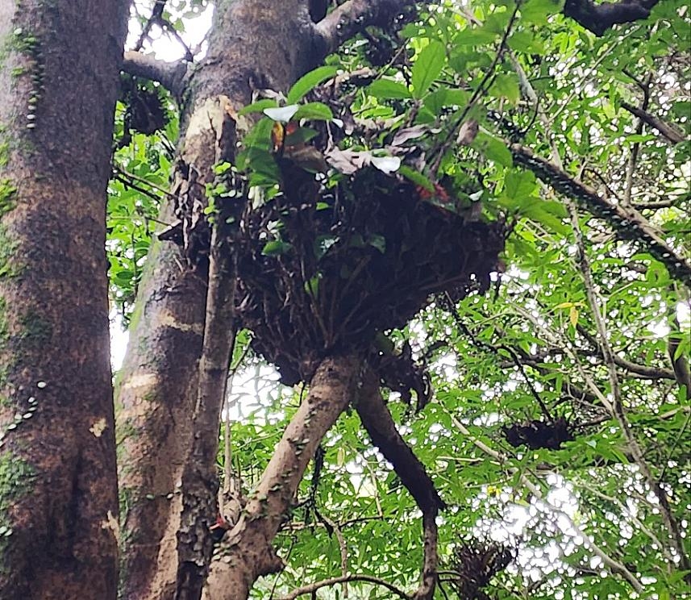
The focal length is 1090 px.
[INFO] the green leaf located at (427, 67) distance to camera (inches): 89.5
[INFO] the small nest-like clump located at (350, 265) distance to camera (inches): 97.6
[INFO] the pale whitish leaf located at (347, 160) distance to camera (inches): 91.9
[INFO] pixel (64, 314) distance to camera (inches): 78.9
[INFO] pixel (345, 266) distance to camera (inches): 97.4
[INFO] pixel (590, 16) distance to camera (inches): 115.4
